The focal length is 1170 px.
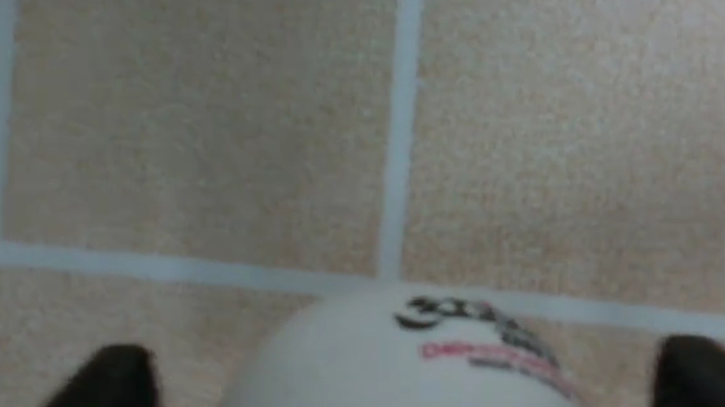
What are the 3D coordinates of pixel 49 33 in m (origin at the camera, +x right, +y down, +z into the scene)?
(-0.037, -0.020, 0.138)

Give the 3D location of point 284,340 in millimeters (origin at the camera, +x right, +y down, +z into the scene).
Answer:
(-7, 13, 109)

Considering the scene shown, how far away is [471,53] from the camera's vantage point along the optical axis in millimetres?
133

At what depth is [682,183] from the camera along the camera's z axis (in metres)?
0.132

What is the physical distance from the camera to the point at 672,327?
13.3 centimetres

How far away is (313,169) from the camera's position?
136mm

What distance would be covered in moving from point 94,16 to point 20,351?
0.041m

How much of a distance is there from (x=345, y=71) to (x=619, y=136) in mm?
32

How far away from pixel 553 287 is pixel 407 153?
22 mm

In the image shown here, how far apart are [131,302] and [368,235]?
1.14 inches

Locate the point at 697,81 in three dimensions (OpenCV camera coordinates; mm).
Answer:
(37, -14, 131)

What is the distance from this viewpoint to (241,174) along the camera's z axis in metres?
0.137

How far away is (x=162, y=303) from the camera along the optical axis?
0.139m

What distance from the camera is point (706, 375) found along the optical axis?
0.105 meters

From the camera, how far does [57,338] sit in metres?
0.140

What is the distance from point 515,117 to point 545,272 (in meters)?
0.018

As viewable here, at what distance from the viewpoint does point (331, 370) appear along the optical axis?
4.04 inches
